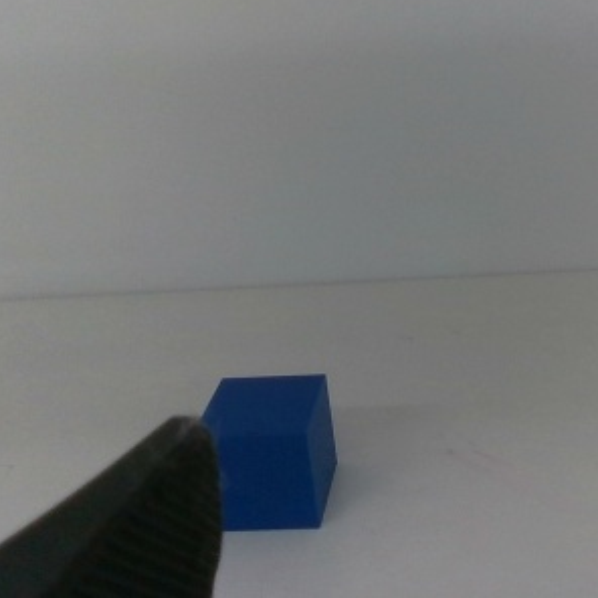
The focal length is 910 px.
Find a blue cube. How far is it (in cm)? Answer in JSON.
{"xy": [271, 449], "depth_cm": 39.3}
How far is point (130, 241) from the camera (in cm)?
67.7
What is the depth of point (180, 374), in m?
0.56
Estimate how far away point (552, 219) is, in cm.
65.6
